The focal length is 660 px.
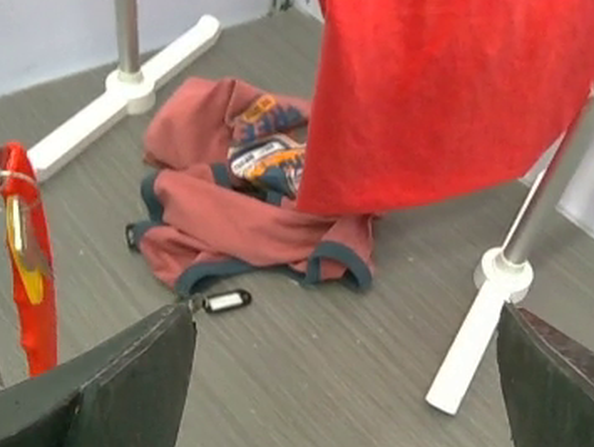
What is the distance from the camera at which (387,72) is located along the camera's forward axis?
1.544ft

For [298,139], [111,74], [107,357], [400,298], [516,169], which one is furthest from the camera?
[111,74]

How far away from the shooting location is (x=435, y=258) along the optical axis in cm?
70.1

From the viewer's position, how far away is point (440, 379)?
576 mm

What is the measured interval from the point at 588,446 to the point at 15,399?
0.08 m

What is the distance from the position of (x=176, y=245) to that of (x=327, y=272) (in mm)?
147

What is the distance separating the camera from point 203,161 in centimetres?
70.6

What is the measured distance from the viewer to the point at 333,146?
0.51 m

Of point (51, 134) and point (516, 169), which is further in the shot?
point (51, 134)

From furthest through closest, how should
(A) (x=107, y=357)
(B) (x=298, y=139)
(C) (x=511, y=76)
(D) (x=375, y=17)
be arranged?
(B) (x=298, y=139) > (C) (x=511, y=76) > (D) (x=375, y=17) > (A) (x=107, y=357)

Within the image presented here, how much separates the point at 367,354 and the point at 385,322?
42 millimetres

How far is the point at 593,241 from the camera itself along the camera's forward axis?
2.439 ft

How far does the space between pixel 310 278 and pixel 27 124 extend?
0.39 meters

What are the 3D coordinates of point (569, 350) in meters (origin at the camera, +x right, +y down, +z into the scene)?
(0.046, 0.022, 0.107)

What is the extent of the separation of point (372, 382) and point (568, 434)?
509 millimetres

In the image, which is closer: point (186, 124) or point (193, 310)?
point (193, 310)

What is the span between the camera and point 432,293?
66.8 cm

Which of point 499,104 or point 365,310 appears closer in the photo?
point 499,104

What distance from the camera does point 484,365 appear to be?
0.61 m

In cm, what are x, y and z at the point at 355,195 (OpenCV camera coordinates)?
(5.1, -2.4, 56.0)

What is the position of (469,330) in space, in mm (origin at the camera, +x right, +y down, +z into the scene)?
(165, 103, 616)

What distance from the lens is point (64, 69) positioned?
2.982 ft

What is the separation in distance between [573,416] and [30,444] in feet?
0.24
